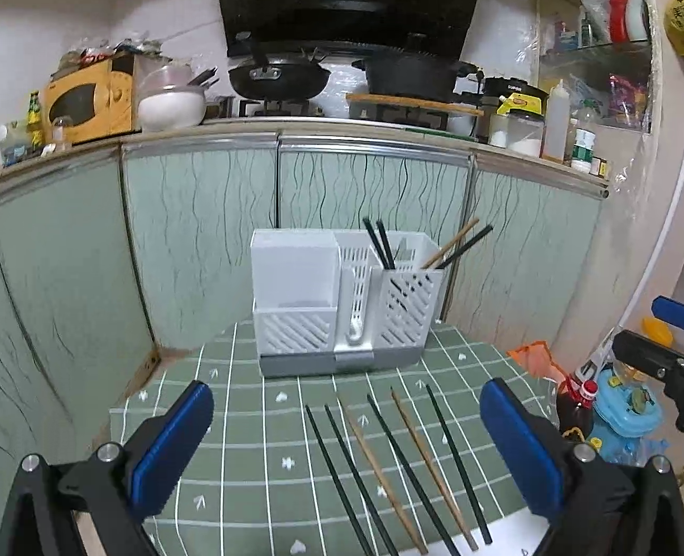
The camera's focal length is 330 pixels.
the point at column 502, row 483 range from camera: 28.5 cm.
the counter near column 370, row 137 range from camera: 67.2 cm.
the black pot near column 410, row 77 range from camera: 79.1 cm.
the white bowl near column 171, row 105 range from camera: 62.9 cm.
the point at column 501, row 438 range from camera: 8.6 cm.
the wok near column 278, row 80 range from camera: 77.7 cm.
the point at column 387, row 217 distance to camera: 75.4 cm.
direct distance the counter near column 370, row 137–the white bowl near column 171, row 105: 49.1 cm.
